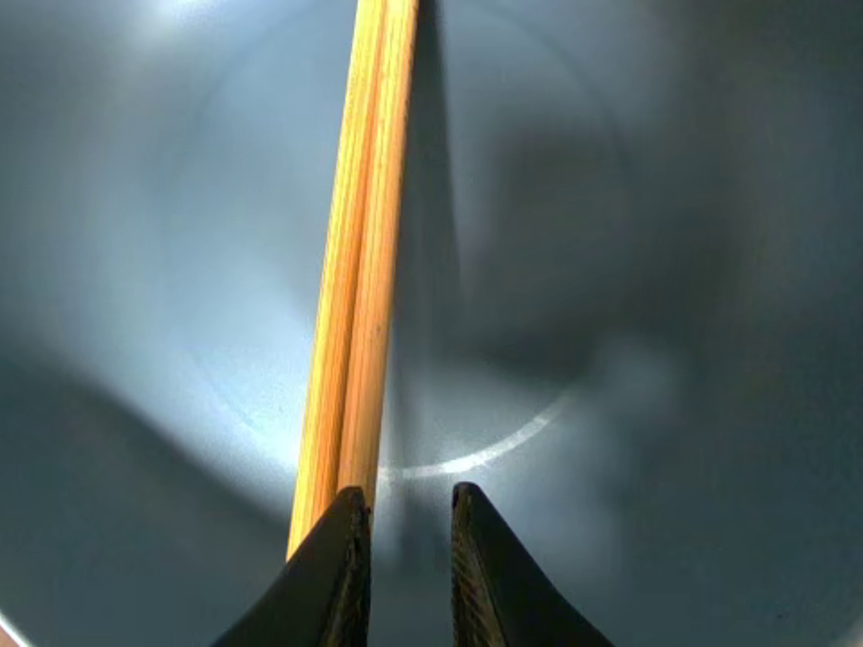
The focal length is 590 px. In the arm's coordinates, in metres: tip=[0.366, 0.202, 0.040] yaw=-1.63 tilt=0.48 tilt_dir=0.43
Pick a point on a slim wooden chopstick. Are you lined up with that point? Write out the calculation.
Slim wooden chopstick: pixel (349, 198)
Spot straight below the gripper: (444, 466)
Gap right in the picture ~ -0.013 m
Gap up in the picture ~ 0.057 m
Picture right, in the arm's axes = (cos(yaw), sin(yaw)) = (cos(-1.63), sin(-1.63)) = (-0.059, -0.998)
Picture up, in the arm's axes = (-sin(yaw), cos(yaw)) = (0.998, -0.059)
Move = gap right * picture right + gap up * picture up = -0.013 * (-0.059, -0.998) + 0.057 * (0.998, -0.059) = (0.058, 0.010) m
Goal = tip + move = (0.366, 0.202) + (0.058, 0.010) = (0.424, 0.212) m
Length of the move = sqrt(0.058**2 + 0.010**2) = 0.059 m
Lined up (within 0.02 m)? 0.059 >= 0.02, so no
